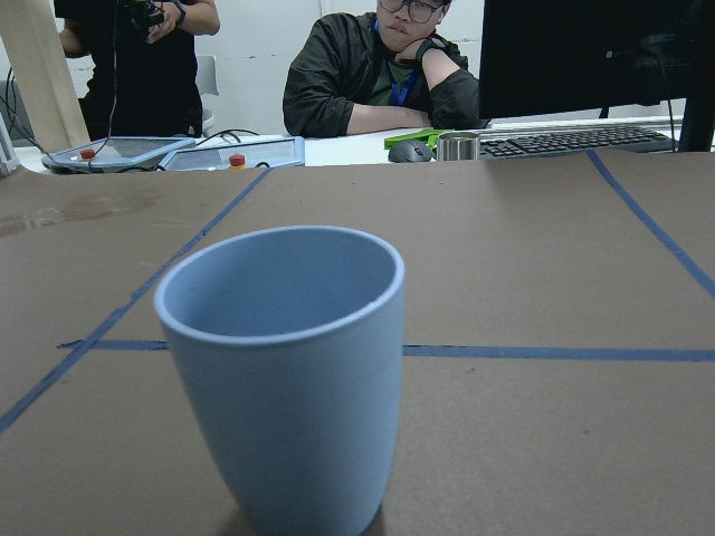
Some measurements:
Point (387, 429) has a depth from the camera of 18.0 centimetres.
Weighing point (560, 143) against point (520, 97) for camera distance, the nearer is point (520, 97).
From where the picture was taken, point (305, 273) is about 20.4 centimetres away.
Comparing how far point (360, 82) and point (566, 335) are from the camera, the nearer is point (566, 335).
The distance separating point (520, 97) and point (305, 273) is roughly 58.8 centimetres.
